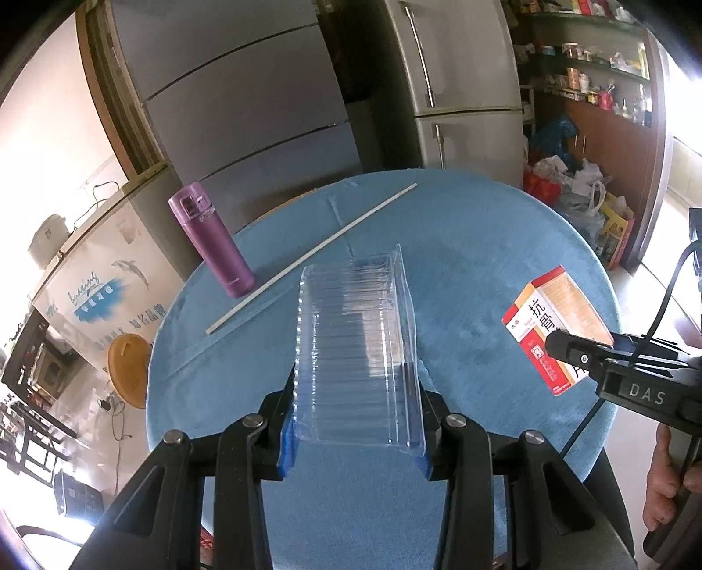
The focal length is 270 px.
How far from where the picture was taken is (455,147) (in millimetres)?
794

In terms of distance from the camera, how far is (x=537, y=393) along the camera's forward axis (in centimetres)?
22.6

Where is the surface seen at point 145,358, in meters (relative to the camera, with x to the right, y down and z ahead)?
(-0.896, 0.252, 0.905)

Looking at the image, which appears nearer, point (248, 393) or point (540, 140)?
point (248, 393)

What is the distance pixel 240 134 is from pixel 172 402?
0.70m

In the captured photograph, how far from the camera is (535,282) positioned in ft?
0.52

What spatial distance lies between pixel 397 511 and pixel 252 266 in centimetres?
49.4

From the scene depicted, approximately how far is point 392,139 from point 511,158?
0.54 m

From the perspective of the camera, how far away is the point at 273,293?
446 mm

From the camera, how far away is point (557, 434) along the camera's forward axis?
18.8 centimetres

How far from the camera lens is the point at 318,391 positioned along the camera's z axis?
93 millimetres

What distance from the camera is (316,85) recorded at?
0.57 metres

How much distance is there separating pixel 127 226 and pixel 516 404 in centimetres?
117.9

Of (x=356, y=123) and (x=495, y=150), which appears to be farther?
(x=356, y=123)

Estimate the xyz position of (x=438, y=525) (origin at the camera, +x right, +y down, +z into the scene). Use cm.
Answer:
(7.9, 20.1, 17.0)

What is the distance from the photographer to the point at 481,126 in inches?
29.67

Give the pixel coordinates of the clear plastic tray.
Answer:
(355,351)

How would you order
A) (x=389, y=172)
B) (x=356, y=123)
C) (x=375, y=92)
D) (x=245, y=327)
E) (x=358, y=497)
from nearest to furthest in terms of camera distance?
(x=358, y=497)
(x=245, y=327)
(x=389, y=172)
(x=375, y=92)
(x=356, y=123)

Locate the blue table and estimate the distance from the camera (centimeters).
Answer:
(474, 246), 40.6 centimeters
